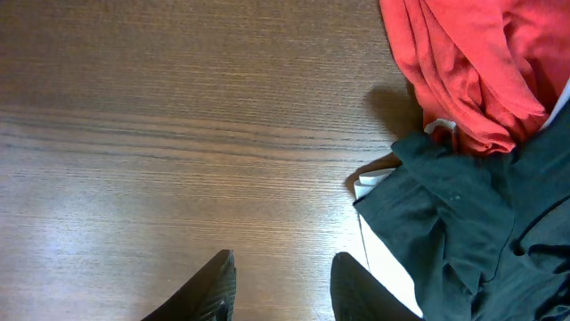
- If the hand keeps moving straight where it points, how far until the fingertips are level with the red garment located at [482, 49] in m?
= 0.131
- Which horizontal and vertical shift centers the end effector on the red garment located at [482, 49] in m?
= right by 0.131, up by 0.059
- which way to nudge the arm for the grey garment located at [466, 214], left or right
= right
